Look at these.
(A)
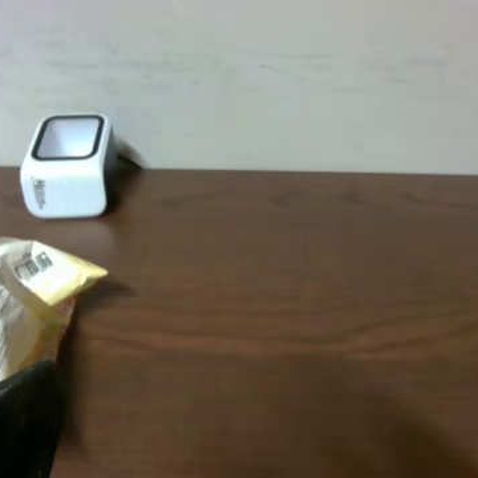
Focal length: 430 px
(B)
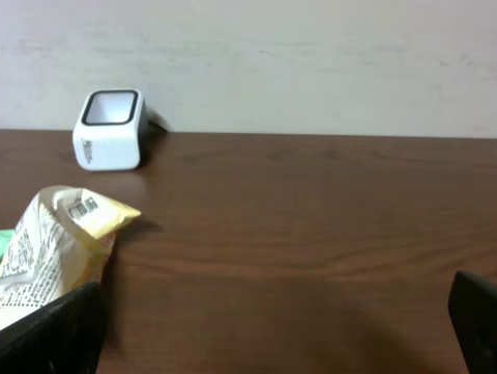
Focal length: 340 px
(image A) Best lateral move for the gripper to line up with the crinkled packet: left.
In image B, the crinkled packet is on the left.
